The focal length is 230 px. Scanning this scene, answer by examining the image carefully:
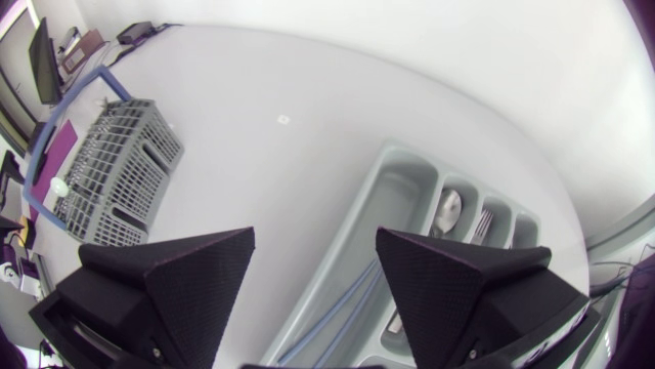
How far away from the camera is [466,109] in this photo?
1.325ft

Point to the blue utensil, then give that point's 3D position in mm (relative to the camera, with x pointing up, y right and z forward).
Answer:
(334, 310), at (-161, 19, 240)

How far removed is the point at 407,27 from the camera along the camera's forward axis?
1.291 ft

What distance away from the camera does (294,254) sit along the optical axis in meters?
0.28

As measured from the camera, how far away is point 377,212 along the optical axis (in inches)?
11.81

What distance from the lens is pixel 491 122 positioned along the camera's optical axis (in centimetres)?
38.9

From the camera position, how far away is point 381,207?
0.30 metres

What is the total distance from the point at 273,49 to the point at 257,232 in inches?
16.95

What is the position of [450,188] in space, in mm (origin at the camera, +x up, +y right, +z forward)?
(-21, 179, 278)

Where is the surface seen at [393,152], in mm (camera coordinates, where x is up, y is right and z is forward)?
(26, 96, 286)

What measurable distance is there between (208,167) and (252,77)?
0.22 metres

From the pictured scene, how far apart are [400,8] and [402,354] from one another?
0.56 metres

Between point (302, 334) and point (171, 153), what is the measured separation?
326 mm

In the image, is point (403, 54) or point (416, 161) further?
point (403, 54)

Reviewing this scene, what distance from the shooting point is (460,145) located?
0.36 meters

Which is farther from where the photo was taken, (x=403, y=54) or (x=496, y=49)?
(x=403, y=54)

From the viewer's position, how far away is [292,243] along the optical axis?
0.931ft

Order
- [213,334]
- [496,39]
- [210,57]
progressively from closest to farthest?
[213,334] → [496,39] → [210,57]
